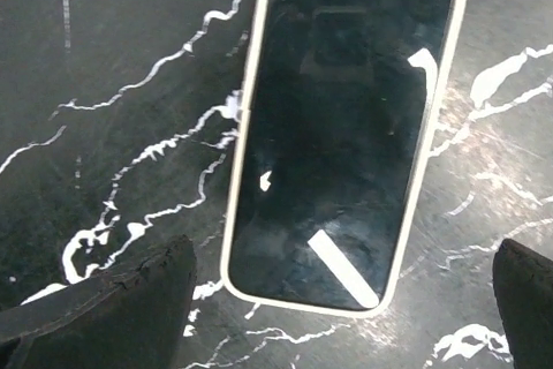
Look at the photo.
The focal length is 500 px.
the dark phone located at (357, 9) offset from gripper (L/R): 0.005 meters to the right
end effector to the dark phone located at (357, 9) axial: 0.088 meters
